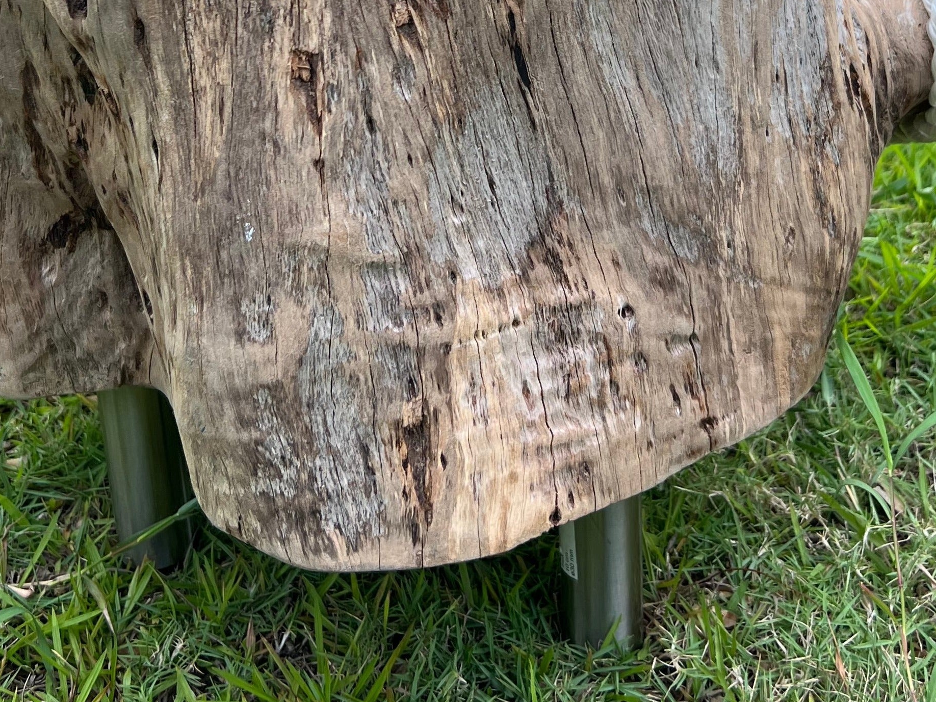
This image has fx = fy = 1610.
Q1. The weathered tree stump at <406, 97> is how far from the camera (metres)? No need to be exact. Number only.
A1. 0.73

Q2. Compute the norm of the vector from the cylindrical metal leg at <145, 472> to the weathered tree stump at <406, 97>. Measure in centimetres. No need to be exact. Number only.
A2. 34

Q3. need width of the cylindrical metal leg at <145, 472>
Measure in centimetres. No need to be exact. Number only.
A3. 5

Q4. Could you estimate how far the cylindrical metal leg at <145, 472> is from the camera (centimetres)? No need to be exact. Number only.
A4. 94

